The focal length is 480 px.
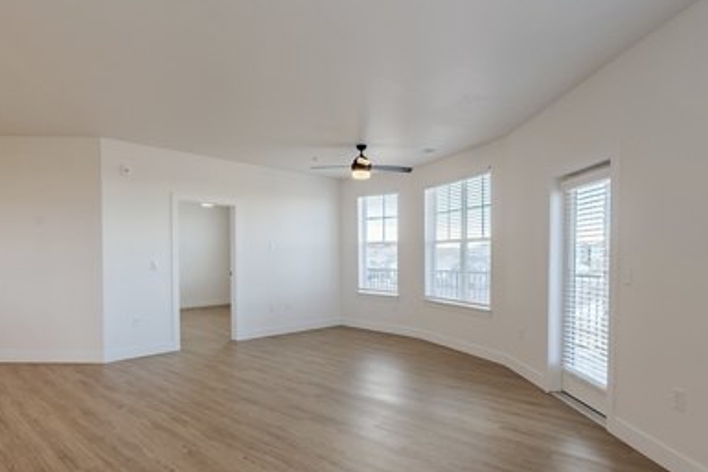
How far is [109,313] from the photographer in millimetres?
5705

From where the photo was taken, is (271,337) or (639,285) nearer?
(639,285)

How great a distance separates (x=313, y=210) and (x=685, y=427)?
633 centimetres

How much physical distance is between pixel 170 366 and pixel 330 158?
347 cm

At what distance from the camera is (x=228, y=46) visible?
3.19m

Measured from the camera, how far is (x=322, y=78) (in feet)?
12.3

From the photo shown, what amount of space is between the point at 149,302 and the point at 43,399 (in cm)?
203

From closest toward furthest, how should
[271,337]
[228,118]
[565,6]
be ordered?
1. [565,6]
2. [228,118]
3. [271,337]

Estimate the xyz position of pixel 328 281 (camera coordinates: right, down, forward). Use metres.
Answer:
(-0.47, 0.84, 8.49)

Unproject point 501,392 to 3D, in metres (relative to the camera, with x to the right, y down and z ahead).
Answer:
(1.41, 1.52, 4.52)

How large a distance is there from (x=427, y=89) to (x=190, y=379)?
12.1 ft

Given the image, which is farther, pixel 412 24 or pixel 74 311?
pixel 74 311

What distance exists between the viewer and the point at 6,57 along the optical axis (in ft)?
11.0

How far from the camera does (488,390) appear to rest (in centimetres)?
457

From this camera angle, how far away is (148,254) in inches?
242

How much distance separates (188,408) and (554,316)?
3442 mm

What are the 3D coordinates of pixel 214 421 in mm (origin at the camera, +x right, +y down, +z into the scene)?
(-1115, 1484, 3676)

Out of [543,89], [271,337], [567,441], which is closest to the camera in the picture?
[567,441]

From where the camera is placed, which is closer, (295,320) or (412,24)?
(412,24)

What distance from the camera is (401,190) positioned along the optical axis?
7.70m

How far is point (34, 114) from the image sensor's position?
15.5 ft

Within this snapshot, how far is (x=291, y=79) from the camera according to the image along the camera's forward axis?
3.79m

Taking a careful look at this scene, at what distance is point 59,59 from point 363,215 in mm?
5534
